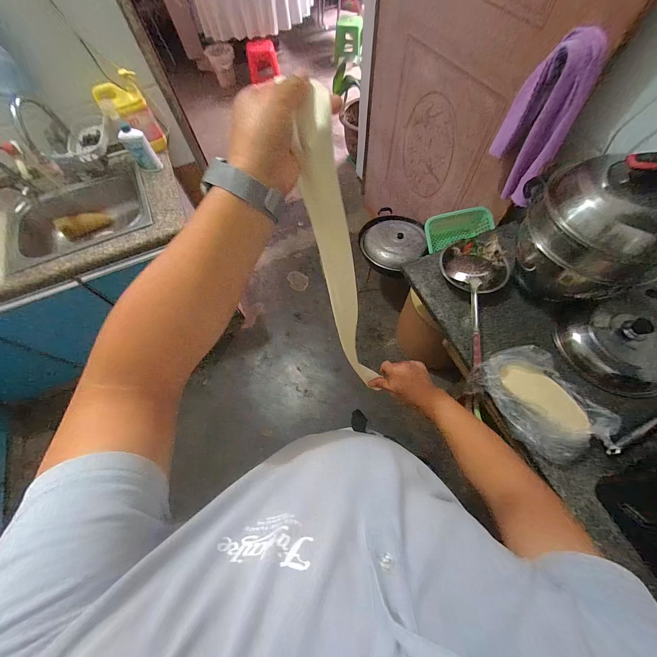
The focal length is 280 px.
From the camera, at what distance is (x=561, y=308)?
29.95 inches

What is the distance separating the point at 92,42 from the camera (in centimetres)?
84.8

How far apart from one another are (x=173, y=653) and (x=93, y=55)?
4.603 feet

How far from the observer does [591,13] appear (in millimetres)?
582

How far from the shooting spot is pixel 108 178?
1.02 m

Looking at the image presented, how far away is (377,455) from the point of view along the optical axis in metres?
0.36

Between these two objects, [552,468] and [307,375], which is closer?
[552,468]

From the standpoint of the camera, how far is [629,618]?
0.20m

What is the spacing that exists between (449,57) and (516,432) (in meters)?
1.17

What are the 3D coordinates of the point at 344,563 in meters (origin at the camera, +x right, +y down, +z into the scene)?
(0.011, 0.159, 0.191)

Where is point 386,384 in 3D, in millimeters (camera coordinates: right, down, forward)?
(119, 115, 581)

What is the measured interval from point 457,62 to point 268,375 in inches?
57.67

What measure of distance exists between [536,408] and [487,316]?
269 millimetres

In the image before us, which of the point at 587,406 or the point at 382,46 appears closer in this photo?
the point at 587,406

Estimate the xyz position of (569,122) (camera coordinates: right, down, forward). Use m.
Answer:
(0.599, -0.512, 0.700)

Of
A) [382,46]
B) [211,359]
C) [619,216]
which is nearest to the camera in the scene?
[619,216]

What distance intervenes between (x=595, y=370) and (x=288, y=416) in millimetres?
1185

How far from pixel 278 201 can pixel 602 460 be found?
3.005 ft

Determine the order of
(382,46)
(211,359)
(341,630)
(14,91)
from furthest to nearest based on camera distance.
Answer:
(211,359) → (382,46) → (14,91) → (341,630)

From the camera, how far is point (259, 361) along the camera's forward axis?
5.063 feet

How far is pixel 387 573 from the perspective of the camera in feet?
0.60

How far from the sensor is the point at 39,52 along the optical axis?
2.647 ft

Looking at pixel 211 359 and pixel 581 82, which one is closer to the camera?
pixel 581 82
